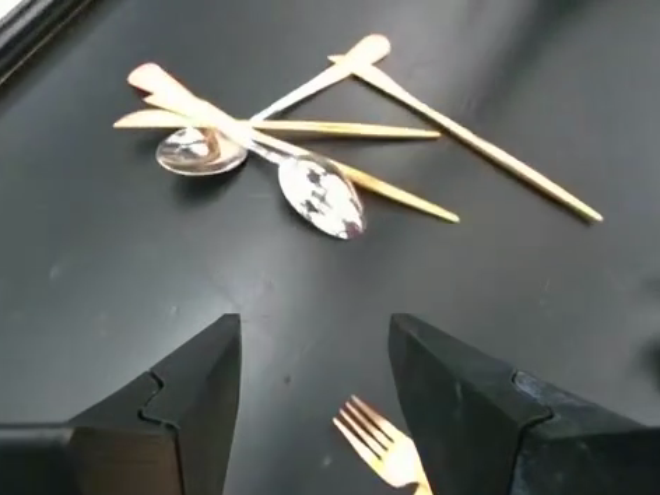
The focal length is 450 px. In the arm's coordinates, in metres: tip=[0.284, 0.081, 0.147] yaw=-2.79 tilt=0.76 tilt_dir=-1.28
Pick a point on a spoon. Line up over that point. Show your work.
Spoon: pixel (316, 188)
Where the gripper would land: (279, 402)
Error right in the image ≈ 0.024 m
Error up in the image ≈ 0.130 m
Image right, in the arm's axes = (cos(yaw), sin(yaw)) = (cos(-2.79), sin(-2.79)) = (-0.939, -0.344)
Image up, in the arm's axes = (-sin(yaw), cos(yaw)) = (0.344, -0.939)
Move = error right × image right + error up × image up = 0.024 × (-0.939, -0.344) + 0.130 × (0.344, -0.939) = (0.022, -0.130) m
Target = tip + move = (0.284, 0.081) + (0.022, -0.130) = (0.306, -0.049) m
Length of the move = √(0.022² + (-0.130)²) = 0.132 m
Lined up before moving (within 0.02 m)? 0.132 ≥ 0.02, so no
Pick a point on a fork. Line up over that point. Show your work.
Fork: pixel (385, 448)
Where the gripper would land: (279, 402)
Error right in the image ≈ 0.058 m
Error up in the image ≈ -0.023 m
Image right, in the arm's axes = (cos(yaw), sin(yaw)) = (cos(-2.79), sin(-2.79)) = (-0.939, -0.344)
Image up, in the arm's axes = (-sin(yaw), cos(yaw)) = (0.344, -0.939)
Move = error right × image right + error up × image up = 0.058 × (-0.939, -0.344) + (-0.023) × (0.344, -0.939) = (-0.062, 0.002) m
Target = tip + move = (0.284, 0.081) + (-0.062, 0.002) = (0.222, 0.083) m
Length of the move = √((-0.062)² + 0.002²) = 0.062 m
Lined up before moving (within 0.02 m)? 0.062 ≥ 0.02, so no
